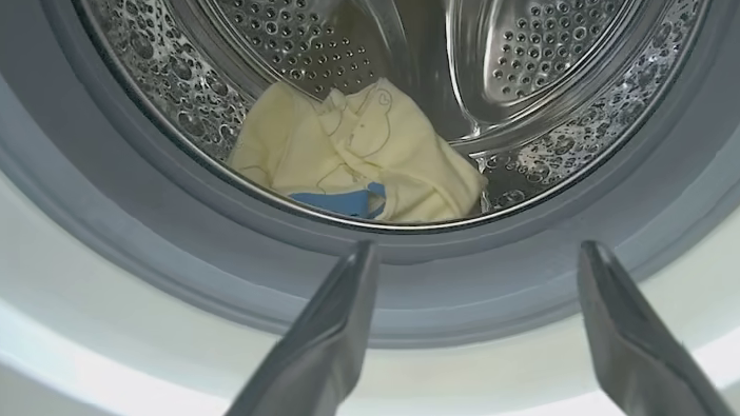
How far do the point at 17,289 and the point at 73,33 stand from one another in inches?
4.75

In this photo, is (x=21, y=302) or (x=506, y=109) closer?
(x=21, y=302)

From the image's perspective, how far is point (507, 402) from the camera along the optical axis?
0.289 meters

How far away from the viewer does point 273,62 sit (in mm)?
559

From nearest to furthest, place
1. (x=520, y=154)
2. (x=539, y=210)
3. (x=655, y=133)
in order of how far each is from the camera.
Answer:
(x=655, y=133) → (x=539, y=210) → (x=520, y=154)

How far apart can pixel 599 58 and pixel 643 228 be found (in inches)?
13.55

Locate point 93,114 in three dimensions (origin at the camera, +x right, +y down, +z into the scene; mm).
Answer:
(-125, -44, 262)

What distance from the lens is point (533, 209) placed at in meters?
0.278

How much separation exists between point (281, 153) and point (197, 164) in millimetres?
147

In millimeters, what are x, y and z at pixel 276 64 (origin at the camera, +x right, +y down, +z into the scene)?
(-94, -150, 560)

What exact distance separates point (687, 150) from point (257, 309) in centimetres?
20.9

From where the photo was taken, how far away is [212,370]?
0.295 meters

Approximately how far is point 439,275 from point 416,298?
18mm

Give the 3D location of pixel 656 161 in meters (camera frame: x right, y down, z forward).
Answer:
(0.130, -0.021, 0.213)

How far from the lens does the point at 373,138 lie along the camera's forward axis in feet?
1.588

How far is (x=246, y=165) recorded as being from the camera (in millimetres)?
442

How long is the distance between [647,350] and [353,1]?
0.502 meters

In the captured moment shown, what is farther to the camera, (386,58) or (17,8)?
(386,58)

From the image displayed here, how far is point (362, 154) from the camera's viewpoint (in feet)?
1.573

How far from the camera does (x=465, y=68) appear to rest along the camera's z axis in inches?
20.56

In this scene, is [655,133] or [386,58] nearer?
[655,133]

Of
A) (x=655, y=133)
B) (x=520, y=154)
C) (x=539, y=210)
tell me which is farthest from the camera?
(x=520, y=154)

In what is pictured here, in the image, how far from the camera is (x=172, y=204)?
0.900ft
